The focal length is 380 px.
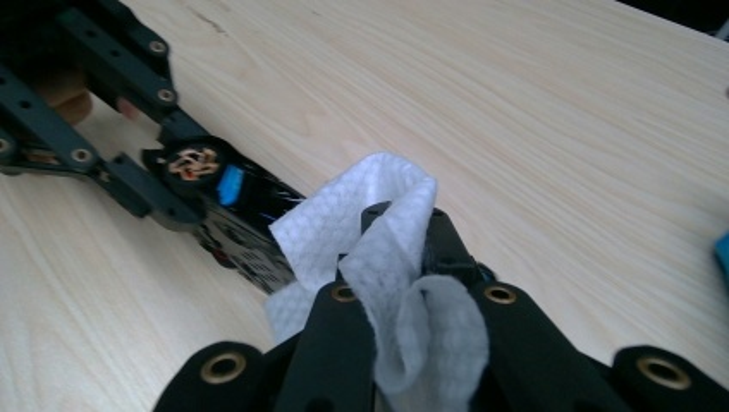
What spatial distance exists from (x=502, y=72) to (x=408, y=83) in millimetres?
79

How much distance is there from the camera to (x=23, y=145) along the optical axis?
0.134 metres

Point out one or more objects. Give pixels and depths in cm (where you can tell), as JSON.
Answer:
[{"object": "folded white wet wipe", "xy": [379, 213]}, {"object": "car", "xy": [239, 224], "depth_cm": 13.1}]

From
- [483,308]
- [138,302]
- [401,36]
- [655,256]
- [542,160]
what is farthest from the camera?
[401,36]

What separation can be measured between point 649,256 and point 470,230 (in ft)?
0.312

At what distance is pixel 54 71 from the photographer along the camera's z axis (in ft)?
0.531

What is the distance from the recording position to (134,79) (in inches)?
5.90

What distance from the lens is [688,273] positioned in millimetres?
192

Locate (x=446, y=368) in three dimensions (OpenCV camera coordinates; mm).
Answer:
(13, 26, 59)

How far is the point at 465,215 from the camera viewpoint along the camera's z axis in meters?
0.209

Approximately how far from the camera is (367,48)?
309 millimetres

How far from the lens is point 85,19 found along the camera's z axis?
5.81 inches

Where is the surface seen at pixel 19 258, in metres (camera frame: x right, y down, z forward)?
(-0.169, 0.026, 0.182)

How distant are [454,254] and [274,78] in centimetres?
24.1

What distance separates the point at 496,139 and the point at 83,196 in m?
0.250

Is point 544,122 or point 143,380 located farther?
point 544,122

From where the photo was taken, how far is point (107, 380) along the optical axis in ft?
0.496

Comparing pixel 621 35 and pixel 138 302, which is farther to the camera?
pixel 621 35
